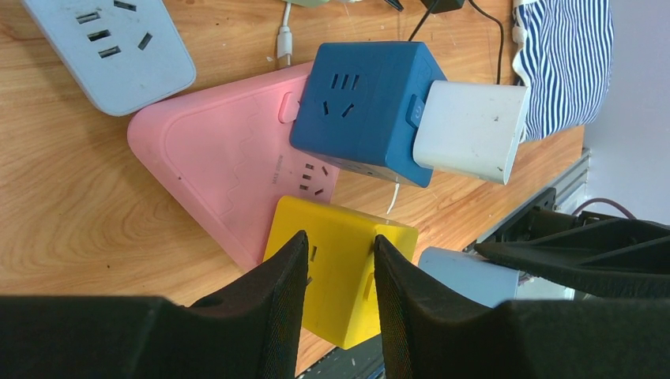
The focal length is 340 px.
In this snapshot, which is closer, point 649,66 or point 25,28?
point 25,28

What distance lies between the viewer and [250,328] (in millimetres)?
53

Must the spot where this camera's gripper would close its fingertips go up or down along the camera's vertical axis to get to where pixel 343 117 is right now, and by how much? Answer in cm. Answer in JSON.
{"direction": "up", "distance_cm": 5.4}

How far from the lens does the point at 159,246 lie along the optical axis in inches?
7.30

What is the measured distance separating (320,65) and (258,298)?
0.13 metres

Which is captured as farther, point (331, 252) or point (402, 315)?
point (331, 252)

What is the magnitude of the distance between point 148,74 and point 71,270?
0.10 m

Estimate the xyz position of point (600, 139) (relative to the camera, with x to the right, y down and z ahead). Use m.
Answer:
(0.529, -0.109, 0.687)

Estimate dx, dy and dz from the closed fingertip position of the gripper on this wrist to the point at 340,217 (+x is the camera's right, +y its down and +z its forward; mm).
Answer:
(1, -7, 9)

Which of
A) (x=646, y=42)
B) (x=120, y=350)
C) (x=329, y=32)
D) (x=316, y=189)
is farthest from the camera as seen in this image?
(x=646, y=42)

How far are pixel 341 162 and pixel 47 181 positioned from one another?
13.5cm

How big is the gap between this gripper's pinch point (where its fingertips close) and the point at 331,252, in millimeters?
13

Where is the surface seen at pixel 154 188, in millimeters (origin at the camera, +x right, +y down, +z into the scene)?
(-98, -2, 178)

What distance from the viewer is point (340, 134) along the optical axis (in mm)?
161

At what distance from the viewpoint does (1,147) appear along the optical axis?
0.453ft

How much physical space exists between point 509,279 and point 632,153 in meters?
0.72

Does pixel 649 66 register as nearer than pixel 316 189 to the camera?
No

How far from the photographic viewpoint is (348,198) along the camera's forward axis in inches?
10.77

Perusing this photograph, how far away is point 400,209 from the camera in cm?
31.9

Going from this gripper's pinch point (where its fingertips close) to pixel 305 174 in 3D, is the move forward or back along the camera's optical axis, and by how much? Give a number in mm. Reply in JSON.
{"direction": "forward", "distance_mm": 48}

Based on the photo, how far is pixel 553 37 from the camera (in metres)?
0.46

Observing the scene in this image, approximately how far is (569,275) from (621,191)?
2.435 feet

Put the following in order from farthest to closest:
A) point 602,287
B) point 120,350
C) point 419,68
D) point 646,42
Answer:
1. point 646,42
2. point 419,68
3. point 602,287
4. point 120,350

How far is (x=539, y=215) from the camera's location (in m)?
0.51

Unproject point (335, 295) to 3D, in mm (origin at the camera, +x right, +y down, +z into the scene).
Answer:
(-3, 47, 155)

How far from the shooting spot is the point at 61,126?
149 mm
